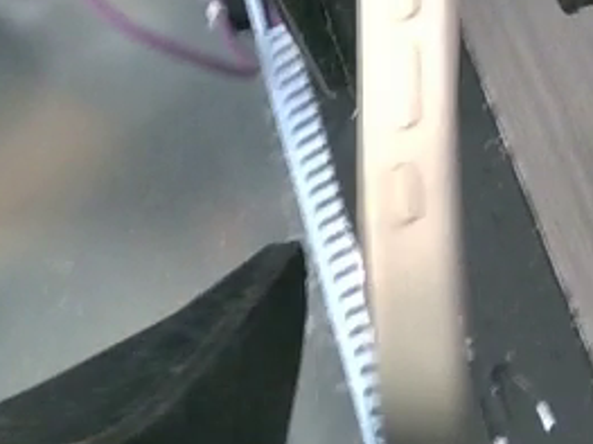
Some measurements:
Q: Which has more distance from the camera: the spot at pixel (181, 100) or the spot at pixel (497, 32)?
A: The spot at pixel (181, 100), it's more distant.
Q: The spot at pixel (19, 375) or the spot at pixel (16, 404): which one is farther away from the camera?
A: I'd go with the spot at pixel (19, 375).
Q: Judging by depth only, is the spot at pixel (280, 86) nearer to the viewer than the spot at pixel (77, 55)?
A: Yes
Q: What's the range from the camera to the spot at pixel (289, 46)?
A: Estimated at 56.0 centimeters.
Q: Taking depth into account, what's the distance between the spot at pixel (289, 46) and the spot at pixel (280, 86)?
A: Estimated: 2.7 centimeters.
